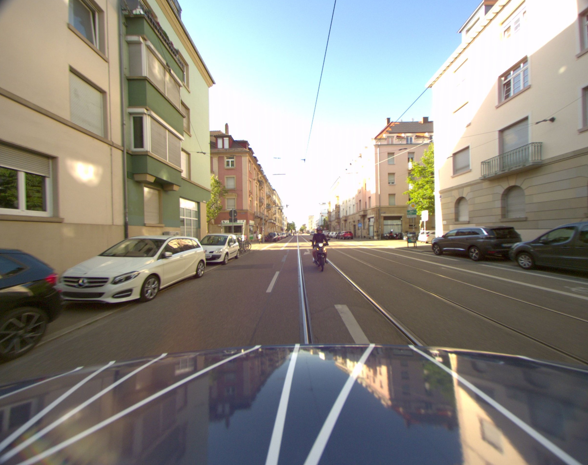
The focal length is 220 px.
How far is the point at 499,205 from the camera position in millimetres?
13220

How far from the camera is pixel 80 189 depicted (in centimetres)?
798

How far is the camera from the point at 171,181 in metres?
12.3

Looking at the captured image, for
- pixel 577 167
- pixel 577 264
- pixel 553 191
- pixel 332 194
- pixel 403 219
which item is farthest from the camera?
pixel 332 194

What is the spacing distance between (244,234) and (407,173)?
88.5ft

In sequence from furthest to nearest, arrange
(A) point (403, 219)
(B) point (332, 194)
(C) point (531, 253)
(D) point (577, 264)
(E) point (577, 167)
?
(B) point (332, 194) → (A) point (403, 219) → (E) point (577, 167) → (C) point (531, 253) → (D) point (577, 264)

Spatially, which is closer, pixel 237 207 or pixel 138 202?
pixel 138 202

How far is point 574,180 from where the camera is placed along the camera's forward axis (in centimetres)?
952

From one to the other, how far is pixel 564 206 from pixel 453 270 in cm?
714

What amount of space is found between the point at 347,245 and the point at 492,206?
12.1 metres

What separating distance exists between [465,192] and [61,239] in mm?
22096

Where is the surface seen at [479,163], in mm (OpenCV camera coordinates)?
(12523, -4661, 14709)

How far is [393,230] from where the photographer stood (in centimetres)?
3443

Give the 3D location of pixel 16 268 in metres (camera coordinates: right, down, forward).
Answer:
(-3.95, 0.51, 3.23)

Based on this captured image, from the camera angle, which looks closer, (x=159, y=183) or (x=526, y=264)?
(x=526, y=264)

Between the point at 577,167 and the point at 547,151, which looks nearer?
the point at 577,167

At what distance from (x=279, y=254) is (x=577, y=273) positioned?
44.8 feet

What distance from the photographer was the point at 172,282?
636 cm

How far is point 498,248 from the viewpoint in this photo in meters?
9.67

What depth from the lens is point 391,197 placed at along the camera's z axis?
113 ft

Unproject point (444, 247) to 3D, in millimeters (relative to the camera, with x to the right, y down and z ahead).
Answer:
(8714, 891, 12586)

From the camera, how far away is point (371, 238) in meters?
34.3

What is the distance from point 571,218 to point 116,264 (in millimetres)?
17381
